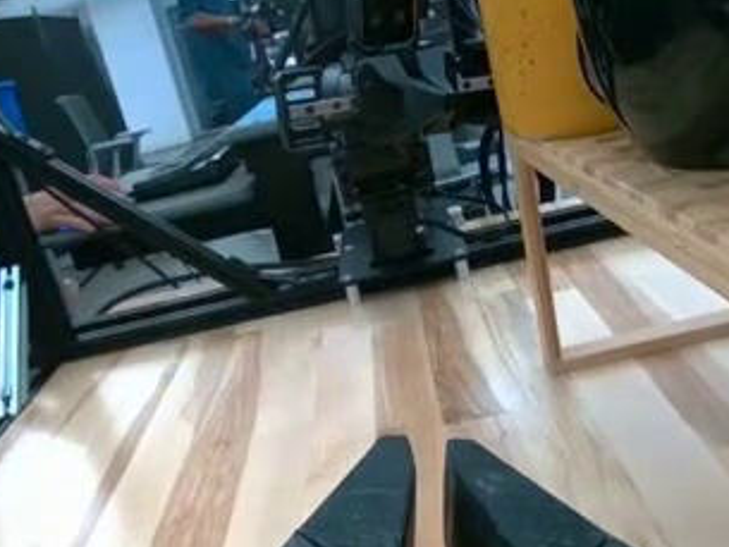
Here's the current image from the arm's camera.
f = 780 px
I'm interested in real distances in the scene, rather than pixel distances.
Q1. how far between point 108,524 and point 613,478
A1. About 0.301 m.

Q2. Checking: how far is point 613,478 from my camera right now?
A2. About 0.395 m.

Q3. If I'm looking through this camera, how far away is point 130,72?
A3. About 5.145 m.

